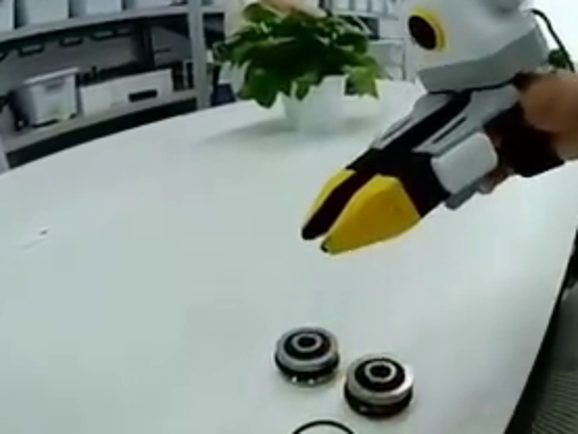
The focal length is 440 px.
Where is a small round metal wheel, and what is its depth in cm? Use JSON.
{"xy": [378, 391], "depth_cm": 25.1}
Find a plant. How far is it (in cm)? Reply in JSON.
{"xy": [284, 53], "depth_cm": 84.8}
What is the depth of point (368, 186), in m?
0.21
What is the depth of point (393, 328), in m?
0.33
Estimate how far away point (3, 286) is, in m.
0.41
